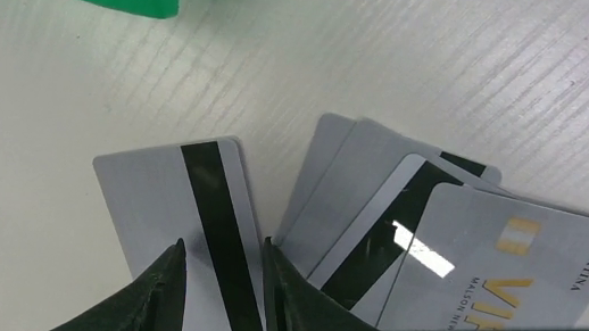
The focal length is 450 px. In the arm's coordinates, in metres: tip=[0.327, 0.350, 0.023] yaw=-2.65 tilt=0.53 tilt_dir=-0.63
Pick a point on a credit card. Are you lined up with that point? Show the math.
Credit card: pixel (184, 191)
Where the gripper would land: (229, 243)
Gap right in the picture ≈ -0.015 m
Gap up in the picture ≈ 0.018 m
Picture right, in the arm's axes = (cos(yaw), sin(yaw)) = (cos(-2.65), sin(-2.65)) = (-0.882, -0.472)
Picture up, in the arm's axes = (-sin(yaw), cos(yaw)) = (0.472, -0.882)
Move = gap right × picture right + gap up × picture up = -0.015 × (-0.882, -0.472) + 0.018 × (0.472, -0.882) = (0.022, -0.009) m
New position = tip + move = (0.327, 0.350) + (0.022, -0.009) = (0.349, 0.341) m
Distance to move = √(0.022² + (-0.009)²) = 0.024 m
Lined up (within 0.02 m)? 0.024 ≥ 0.02, so no
